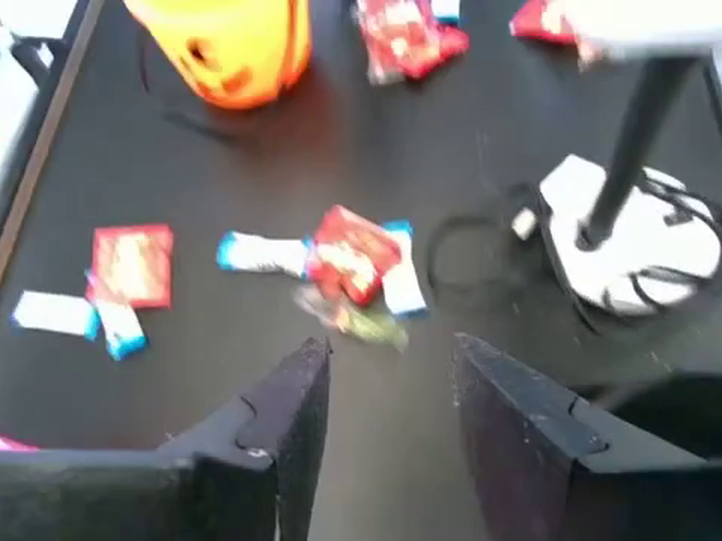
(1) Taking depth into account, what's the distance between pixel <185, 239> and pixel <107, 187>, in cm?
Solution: 12.5 centimetres
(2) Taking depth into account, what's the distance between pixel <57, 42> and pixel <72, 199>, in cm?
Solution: 24.2 centimetres
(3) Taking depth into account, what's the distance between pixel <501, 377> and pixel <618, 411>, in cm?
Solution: 22.8 centimetres
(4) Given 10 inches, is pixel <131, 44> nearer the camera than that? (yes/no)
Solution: No
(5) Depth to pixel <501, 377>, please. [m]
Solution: 0.082 metres
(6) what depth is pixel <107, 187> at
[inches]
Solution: 20.5 inches
